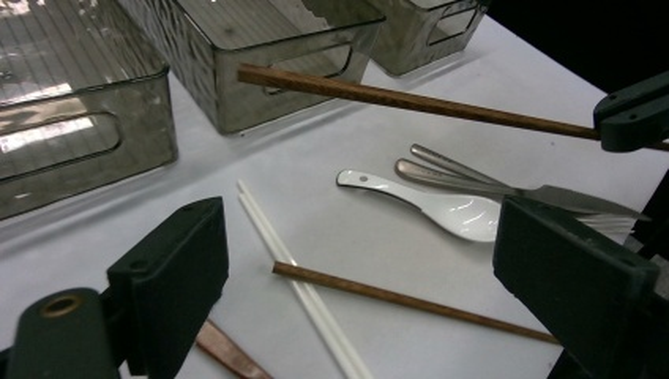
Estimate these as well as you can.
the white ceramic soup spoon at pixel <442, 210> range from camera: 27 cm.
the spot at pixel <452, 240> depth: 26 cm.
range to the spot at pixel <352, 217>: 25 cm.
measured depth of the spot at pixel <108, 139>: 24 cm.
camera depth of the spot at pixel <431, 292>: 23 cm.
the spot at pixel <239, 125> or the spot at pixel <641, 127> farther away: The spot at pixel <239, 125>.
